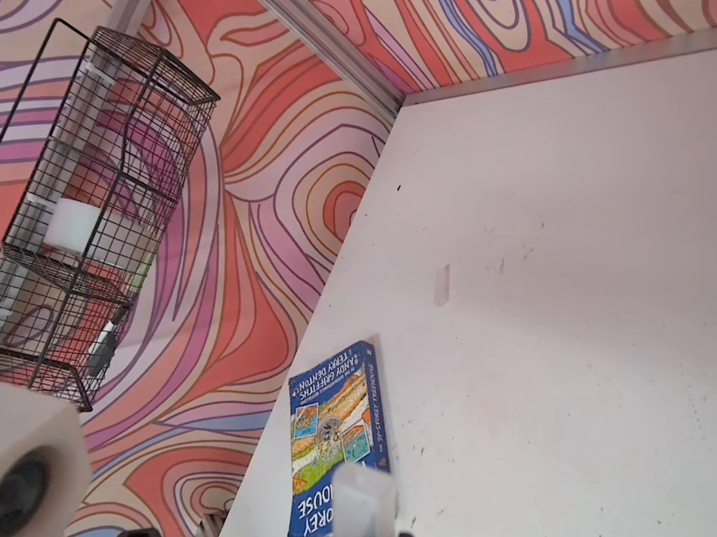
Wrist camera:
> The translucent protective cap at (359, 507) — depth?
0.086 m
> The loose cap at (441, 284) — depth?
0.519 m
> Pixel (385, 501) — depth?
0.086 m
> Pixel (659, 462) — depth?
0.295 m
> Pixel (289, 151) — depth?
0.716 m
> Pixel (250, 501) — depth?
0.638 m
